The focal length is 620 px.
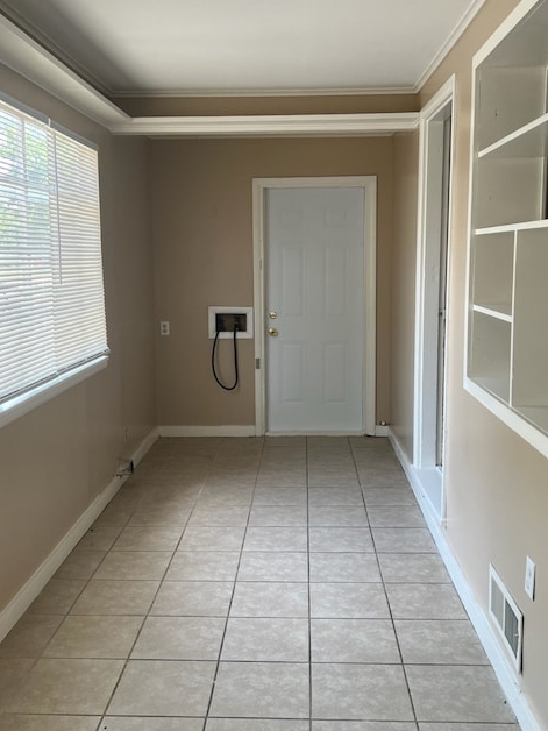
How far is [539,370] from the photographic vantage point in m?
2.03

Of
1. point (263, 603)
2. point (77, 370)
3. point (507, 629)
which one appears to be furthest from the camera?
point (77, 370)

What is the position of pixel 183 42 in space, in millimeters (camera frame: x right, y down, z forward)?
(-443, -1576, 2931)

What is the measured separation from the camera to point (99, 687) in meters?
2.21

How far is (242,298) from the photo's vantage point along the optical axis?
4.86 meters

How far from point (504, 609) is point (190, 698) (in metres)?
1.11

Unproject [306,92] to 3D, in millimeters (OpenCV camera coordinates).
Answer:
(209, -1750, 3884)

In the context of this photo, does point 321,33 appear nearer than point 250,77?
Yes

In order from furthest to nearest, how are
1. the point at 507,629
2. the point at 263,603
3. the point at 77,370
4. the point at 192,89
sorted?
the point at 192,89, the point at 77,370, the point at 263,603, the point at 507,629

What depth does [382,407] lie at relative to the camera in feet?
16.4

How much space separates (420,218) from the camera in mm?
3679

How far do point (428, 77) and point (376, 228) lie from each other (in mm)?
1398

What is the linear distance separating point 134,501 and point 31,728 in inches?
71.8

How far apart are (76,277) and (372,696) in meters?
2.32

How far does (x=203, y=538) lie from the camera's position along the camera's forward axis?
332 centimetres

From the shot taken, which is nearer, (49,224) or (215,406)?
(49,224)

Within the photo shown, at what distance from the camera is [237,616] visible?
2616 mm

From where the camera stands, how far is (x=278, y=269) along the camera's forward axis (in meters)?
4.85

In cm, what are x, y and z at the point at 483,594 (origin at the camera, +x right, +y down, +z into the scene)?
(81, 88, 248)

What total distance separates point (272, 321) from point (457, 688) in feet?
10.4

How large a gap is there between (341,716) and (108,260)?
2.74 m

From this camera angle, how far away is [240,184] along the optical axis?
4685 millimetres
